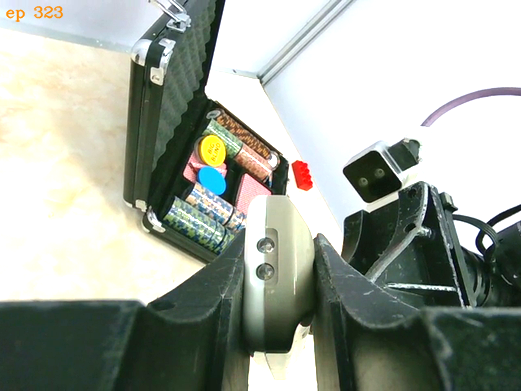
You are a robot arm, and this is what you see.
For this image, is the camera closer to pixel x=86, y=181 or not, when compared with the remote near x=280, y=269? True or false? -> false
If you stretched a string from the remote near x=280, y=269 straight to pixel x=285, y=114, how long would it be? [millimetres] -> Estimated: 856 mm.
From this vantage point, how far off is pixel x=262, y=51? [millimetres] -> About 846 mm from the camera.
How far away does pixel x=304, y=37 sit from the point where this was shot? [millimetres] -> About 838 mm.
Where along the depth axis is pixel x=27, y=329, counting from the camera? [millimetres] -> 34 mm, roughly.
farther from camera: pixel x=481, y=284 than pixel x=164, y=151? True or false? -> false
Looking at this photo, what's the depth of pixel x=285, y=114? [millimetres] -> That's 921 mm.
